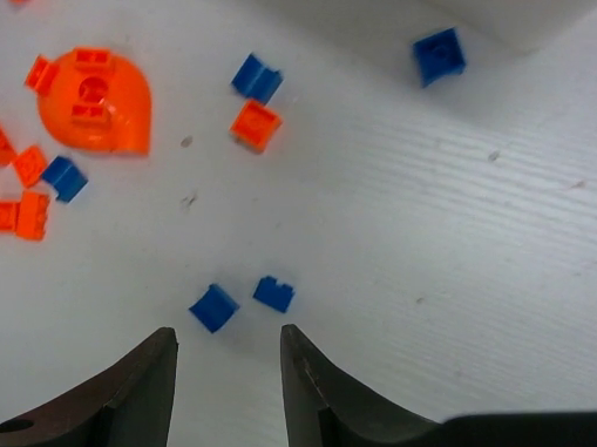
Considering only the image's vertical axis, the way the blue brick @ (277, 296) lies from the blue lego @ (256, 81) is down.
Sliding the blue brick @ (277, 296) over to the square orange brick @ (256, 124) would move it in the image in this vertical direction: up.
